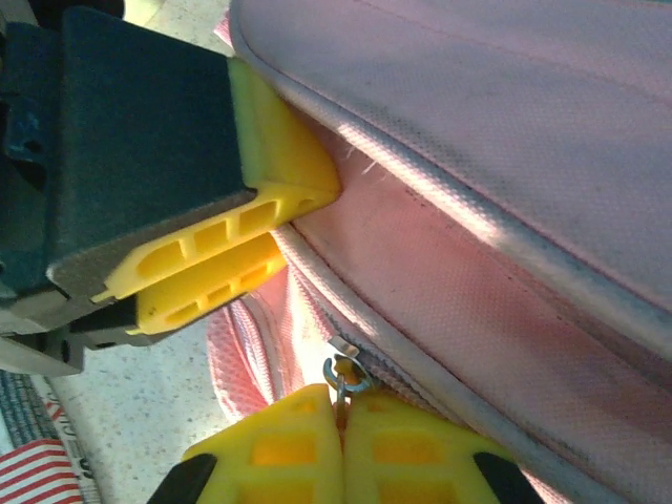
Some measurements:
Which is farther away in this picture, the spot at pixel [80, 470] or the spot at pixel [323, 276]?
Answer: The spot at pixel [80, 470].
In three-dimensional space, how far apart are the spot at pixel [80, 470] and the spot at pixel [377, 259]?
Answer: Around 10.9 inches.
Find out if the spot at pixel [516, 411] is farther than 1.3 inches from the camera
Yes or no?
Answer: Yes.
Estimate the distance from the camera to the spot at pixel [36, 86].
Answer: Around 3.2 inches.
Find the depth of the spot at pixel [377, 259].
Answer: Around 3.4 inches.
